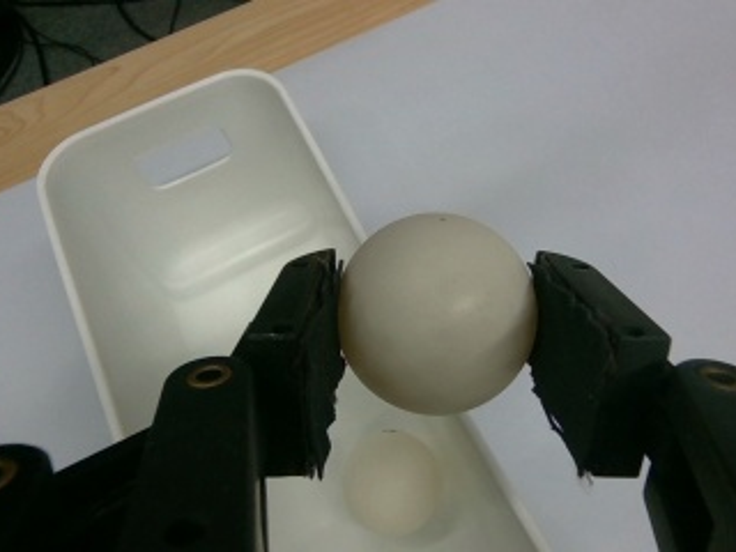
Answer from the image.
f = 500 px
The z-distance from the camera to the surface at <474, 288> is 0.089 m.
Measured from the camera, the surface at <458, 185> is 0.279 m away.
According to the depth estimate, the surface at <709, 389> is 0.063 m from the camera.
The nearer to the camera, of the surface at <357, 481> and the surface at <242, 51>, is the surface at <357, 481>.
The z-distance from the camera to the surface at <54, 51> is 1.269 m.
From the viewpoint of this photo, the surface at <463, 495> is 0.214 m away.
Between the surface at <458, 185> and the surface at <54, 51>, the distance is 1.390 m.
